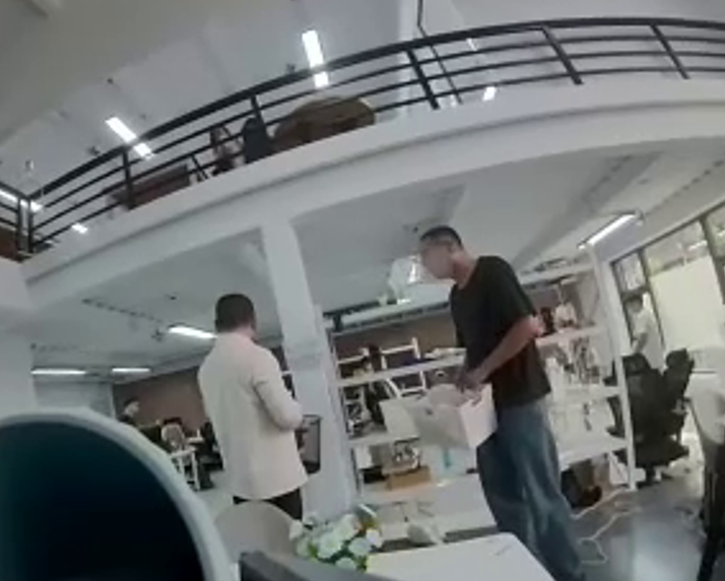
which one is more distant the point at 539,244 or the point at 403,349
the point at 403,349
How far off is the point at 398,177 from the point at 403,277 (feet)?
approximately 2.3 ft
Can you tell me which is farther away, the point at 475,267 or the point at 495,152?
the point at 495,152
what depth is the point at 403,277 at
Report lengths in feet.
approximately 9.6 ft
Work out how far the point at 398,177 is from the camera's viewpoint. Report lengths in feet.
approximately 9.1 ft
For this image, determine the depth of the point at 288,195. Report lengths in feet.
approximately 9.1 ft
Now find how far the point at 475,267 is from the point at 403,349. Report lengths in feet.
approximately 16.3 ft
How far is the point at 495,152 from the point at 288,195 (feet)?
approximately 4.8 ft
